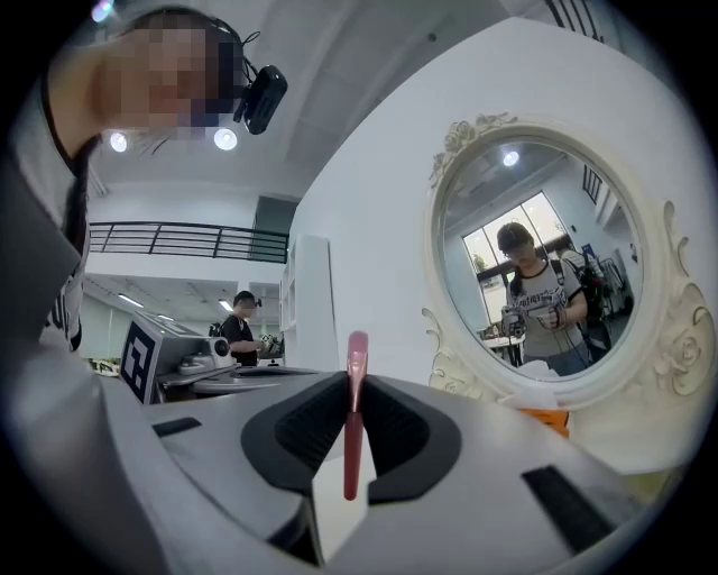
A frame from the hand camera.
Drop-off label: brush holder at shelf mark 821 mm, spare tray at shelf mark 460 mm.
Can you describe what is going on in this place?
A gripper with black jaws is holding a slim pink item in a bright, white-walled indoor space. An ornate cream-framed oval mirror on the right reflects a person in a cap holding equipment. Another person stands in the background below a balcony with a dark railing.
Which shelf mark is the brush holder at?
821 mm
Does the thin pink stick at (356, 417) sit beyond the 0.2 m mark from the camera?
No
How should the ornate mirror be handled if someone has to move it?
Carefully, holding the frame with both hands.
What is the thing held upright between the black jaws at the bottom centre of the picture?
It is a slim pink tool that looks like a small makeup brush or applicator.
